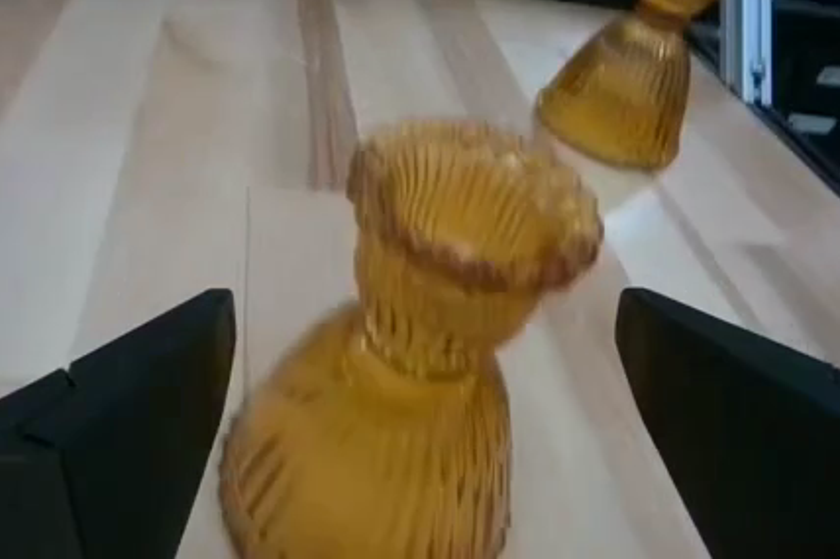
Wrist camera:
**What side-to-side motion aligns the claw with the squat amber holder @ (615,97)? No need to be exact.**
right by 99 mm

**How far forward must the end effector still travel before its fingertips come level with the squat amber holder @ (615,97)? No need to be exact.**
191 mm

